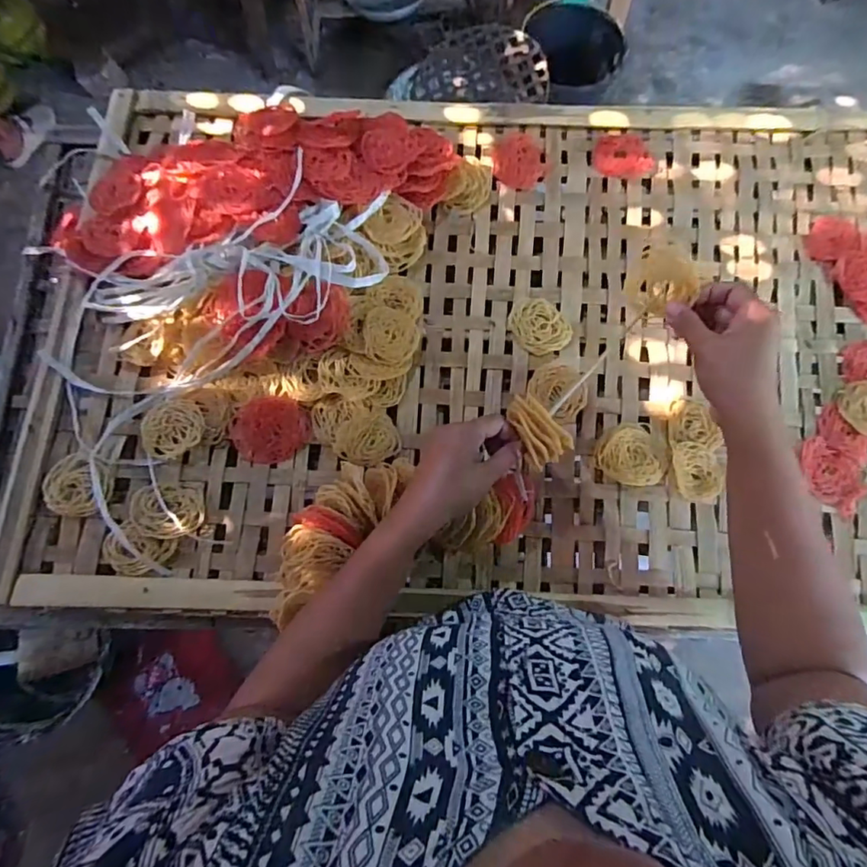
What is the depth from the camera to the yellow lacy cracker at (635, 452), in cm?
55.8
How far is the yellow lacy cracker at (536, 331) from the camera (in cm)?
59.4
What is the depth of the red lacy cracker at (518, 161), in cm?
63.9
